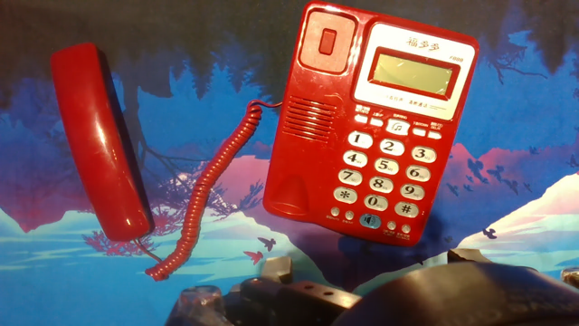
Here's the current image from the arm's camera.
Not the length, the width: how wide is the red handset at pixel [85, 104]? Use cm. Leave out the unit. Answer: 4.7
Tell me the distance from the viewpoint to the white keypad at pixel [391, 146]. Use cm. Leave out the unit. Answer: 38.1
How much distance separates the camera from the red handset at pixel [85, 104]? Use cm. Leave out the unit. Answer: 38.9
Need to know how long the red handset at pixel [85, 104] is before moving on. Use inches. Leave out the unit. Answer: 7.7
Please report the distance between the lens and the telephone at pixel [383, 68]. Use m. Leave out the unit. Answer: 0.369
